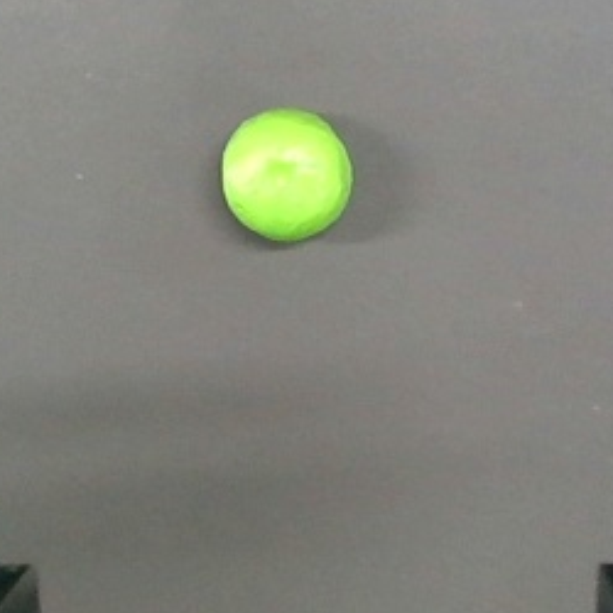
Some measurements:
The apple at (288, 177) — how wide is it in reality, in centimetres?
~7.5 centimetres.
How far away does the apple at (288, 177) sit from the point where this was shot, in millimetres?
~533 millimetres.
